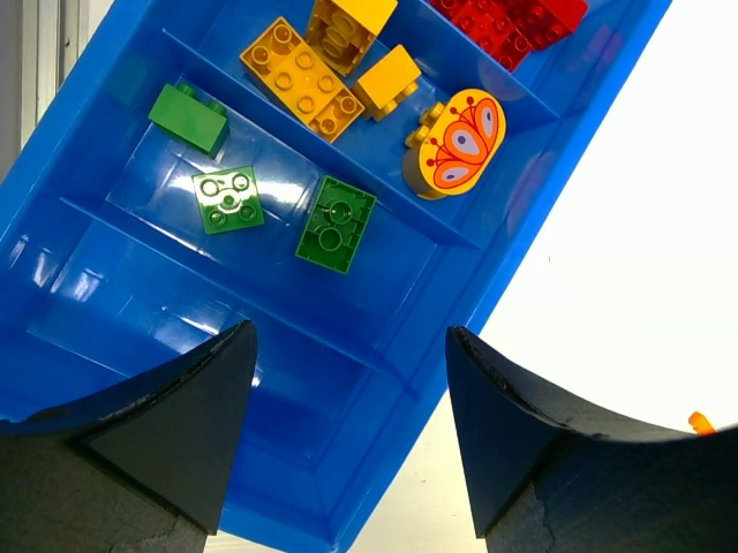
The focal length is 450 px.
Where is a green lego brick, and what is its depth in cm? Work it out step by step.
Position in the image: (341, 210)
Opposite edges: (320, 264), (351, 187)
Size in the image = √((351 - 320)² + (264 - 187)²) = 83 px
Actual size ≈ 4.8 cm
Depth = focal length × actual size / size in the image = 450 × 4.8 / 83 = 26.0 cm
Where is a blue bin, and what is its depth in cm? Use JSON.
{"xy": [117, 282], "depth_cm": 24.8}
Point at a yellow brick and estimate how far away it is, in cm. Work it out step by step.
Position in the image: (385, 85)
Opposite edges: (364, 104), (413, 62)
Size in the image = √((413 - 364)² + (104 - 62)²) = 65 px
Actual size ≈ 3.4 cm
Depth = focal length × actual size / size in the image = 450 × 3.4 / 65 = 23.5 cm
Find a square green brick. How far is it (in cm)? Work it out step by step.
Position in the image: (226, 192)
Opposite edges: (223, 171), (235, 230)
Size in the image = √((235 - 223)² + (230 - 171)²) = 60 px
Actual size ≈ 3.1 cm
Depth = focal length × actual size / size in the image = 450 × 3.1 / 60 = 23.2 cm
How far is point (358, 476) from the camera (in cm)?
22.8
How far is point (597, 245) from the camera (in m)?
0.329
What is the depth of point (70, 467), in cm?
5.9
